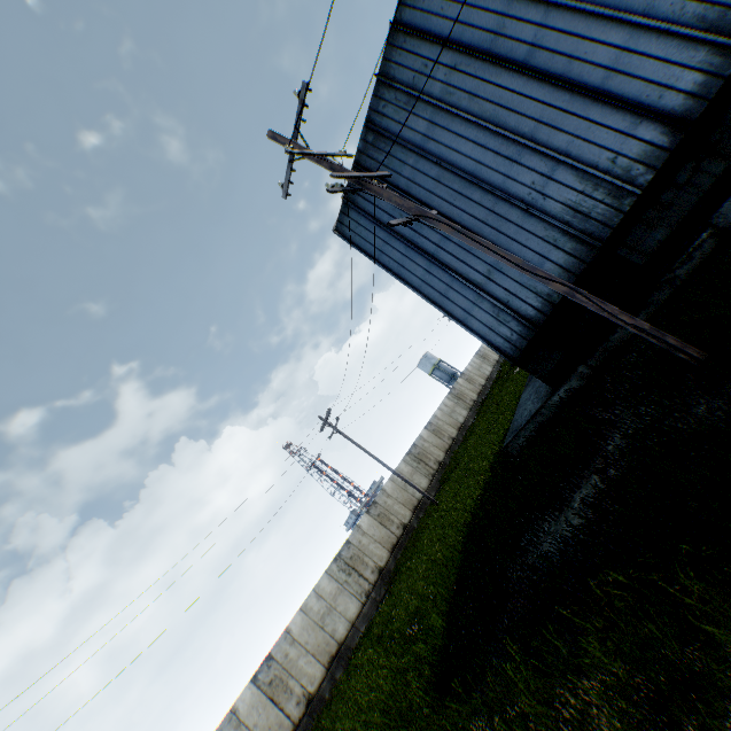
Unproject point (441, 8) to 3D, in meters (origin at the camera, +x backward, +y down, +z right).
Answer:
(-11.11, -10.83, 2.30)

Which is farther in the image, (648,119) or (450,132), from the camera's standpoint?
(450,132)

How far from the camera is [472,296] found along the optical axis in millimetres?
13013

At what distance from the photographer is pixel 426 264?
45.5 feet

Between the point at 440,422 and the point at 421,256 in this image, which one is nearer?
the point at 421,256

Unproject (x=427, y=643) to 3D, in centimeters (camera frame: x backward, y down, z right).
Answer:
(-974, 734, 165)

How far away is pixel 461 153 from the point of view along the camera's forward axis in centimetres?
1188

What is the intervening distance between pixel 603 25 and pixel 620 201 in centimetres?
409

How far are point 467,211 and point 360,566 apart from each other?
68.8 ft

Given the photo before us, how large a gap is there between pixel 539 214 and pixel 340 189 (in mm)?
6918

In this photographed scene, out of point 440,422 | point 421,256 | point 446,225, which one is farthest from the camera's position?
point 440,422

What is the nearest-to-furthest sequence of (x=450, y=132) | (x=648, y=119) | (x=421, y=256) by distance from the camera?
(x=648, y=119)
(x=450, y=132)
(x=421, y=256)

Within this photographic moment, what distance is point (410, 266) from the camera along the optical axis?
1439 centimetres

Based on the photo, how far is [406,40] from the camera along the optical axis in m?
12.1

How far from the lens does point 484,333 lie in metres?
13.1

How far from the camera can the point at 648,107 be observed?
28.6 ft

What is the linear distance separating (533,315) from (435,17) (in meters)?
9.65

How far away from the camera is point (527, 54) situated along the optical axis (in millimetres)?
10005

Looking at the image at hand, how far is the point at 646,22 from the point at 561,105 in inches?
80.3

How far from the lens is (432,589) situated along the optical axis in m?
11.6

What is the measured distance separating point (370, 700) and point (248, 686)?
948 centimetres

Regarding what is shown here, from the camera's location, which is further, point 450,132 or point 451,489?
point 451,489

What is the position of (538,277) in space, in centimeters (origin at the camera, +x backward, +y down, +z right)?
(-662, -160, 313)
